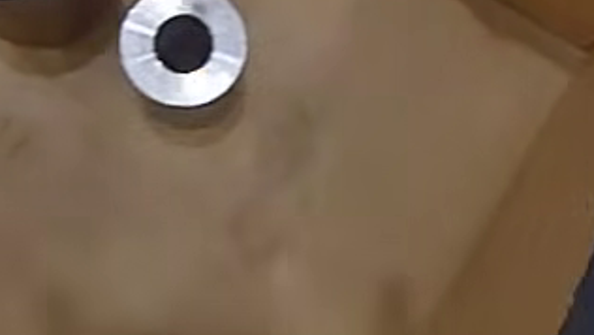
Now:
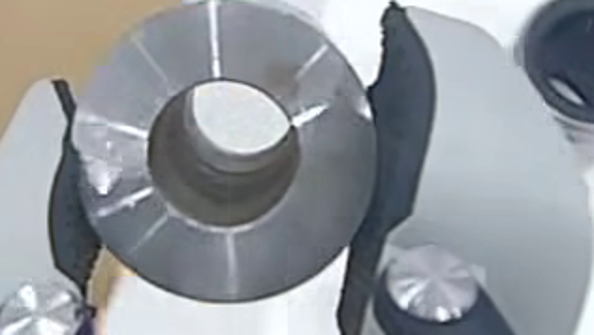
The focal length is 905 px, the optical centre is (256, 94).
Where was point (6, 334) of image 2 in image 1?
moved
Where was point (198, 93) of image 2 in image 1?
out of view
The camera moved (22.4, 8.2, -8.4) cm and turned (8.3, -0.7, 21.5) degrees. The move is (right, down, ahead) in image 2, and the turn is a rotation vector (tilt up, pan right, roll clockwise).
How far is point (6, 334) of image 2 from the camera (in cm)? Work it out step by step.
Same point in image 1: it moved, so can't triangulate
Depth ≈ 9.0 cm
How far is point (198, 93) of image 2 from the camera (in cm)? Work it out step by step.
Same point in image 1: out of view, so can't triangulate
Depth ≈ 11.4 cm
